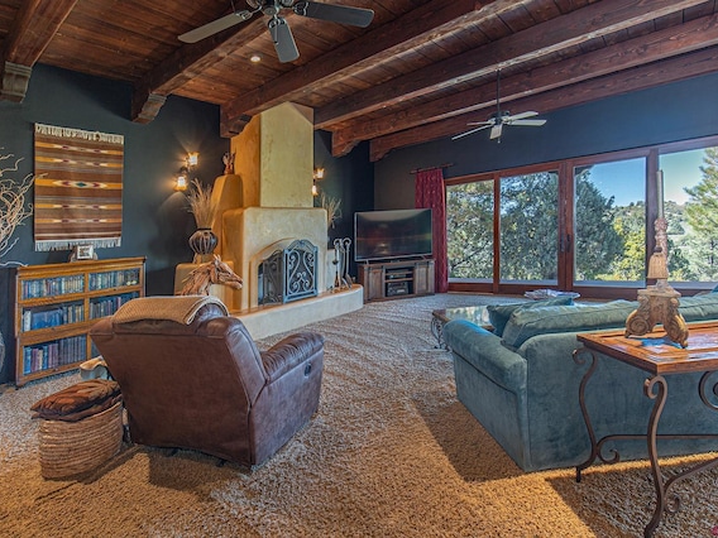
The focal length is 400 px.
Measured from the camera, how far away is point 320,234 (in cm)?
598

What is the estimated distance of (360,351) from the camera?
409 centimetres

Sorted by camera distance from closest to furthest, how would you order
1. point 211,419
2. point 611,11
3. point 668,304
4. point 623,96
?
1. point 668,304
2. point 211,419
3. point 611,11
4. point 623,96

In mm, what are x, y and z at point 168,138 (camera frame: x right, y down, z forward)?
(-2403, -1654, 5060)

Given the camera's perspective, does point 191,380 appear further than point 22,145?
No

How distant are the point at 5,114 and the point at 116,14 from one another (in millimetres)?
1602

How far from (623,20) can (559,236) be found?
3.71 metres

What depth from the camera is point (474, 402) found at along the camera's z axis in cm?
249

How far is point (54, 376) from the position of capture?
11.9 ft

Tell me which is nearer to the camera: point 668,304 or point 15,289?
point 668,304

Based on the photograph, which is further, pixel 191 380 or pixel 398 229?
pixel 398 229

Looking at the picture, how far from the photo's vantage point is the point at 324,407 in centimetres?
280

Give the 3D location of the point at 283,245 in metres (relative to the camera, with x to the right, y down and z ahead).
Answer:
(-0.99, -0.31, 5.28)

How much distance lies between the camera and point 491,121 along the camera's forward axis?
186 inches

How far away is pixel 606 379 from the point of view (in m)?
1.93

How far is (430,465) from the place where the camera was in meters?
2.06

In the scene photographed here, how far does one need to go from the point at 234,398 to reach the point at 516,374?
134 cm

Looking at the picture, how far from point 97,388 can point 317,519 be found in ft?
4.57

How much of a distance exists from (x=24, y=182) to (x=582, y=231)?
288 inches

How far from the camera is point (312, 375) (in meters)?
2.52

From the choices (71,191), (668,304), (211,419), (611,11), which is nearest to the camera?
(668,304)

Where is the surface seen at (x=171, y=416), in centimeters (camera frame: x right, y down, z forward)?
(-97, 77, 208)

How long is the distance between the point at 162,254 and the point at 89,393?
3.24 m
